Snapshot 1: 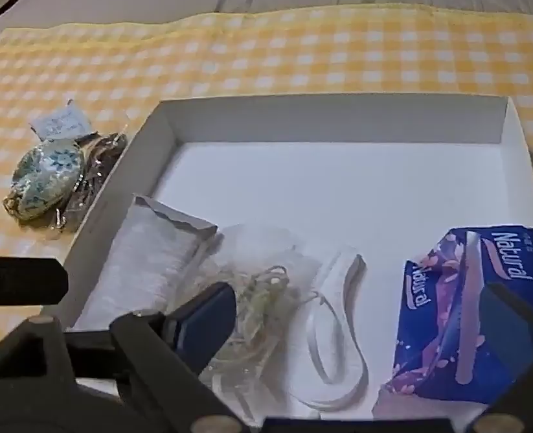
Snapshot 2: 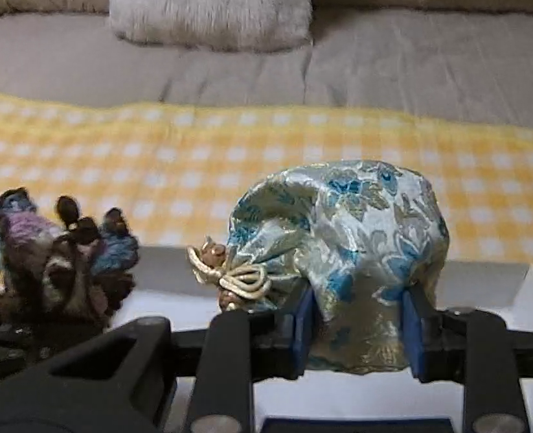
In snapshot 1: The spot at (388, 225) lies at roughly 13.9 in from the camera.
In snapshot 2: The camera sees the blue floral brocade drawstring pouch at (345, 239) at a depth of 5.1 in.
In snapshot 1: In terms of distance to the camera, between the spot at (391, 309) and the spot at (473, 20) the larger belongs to the spot at (473, 20).
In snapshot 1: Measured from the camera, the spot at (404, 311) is 11.0 in away.
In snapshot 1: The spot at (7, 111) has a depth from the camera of 23.3 in.
